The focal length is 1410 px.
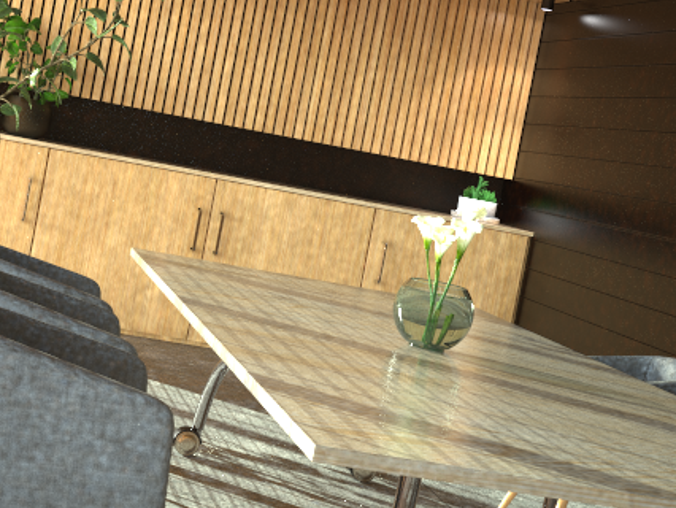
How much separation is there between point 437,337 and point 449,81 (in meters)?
6.33

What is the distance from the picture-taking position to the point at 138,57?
34.7 feet

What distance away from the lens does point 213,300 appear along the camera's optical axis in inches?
211

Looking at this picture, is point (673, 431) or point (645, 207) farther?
point (645, 207)

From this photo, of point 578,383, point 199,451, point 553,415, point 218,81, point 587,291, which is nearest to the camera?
point 553,415

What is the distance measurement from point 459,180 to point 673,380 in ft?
16.8

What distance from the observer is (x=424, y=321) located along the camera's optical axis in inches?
201

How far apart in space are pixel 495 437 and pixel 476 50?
25.8 ft

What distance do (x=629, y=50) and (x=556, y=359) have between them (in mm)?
4605

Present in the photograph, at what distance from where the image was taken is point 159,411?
374 centimetres

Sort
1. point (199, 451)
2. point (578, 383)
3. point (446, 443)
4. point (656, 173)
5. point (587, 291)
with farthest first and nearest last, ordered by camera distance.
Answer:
point (587, 291) > point (656, 173) > point (199, 451) > point (578, 383) > point (446, 443)

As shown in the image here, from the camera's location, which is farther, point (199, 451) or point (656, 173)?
point (656, 173)

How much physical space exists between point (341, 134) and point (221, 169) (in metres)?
0.99

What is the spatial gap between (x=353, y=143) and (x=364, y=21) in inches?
37.8

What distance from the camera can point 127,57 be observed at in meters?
10.6

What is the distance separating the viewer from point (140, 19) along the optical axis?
10.5 meters

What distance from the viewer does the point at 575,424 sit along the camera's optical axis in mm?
4147

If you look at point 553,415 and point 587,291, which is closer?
point 553,415

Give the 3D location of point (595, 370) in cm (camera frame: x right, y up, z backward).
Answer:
(99, -45, -560)

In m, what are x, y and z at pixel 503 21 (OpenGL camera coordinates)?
(1.31, 1.85, -11.26)

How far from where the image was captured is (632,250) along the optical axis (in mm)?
9287

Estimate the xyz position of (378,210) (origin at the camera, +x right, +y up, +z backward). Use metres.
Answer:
(0.30, 0.33, -10.55)

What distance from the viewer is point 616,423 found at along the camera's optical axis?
4338mm
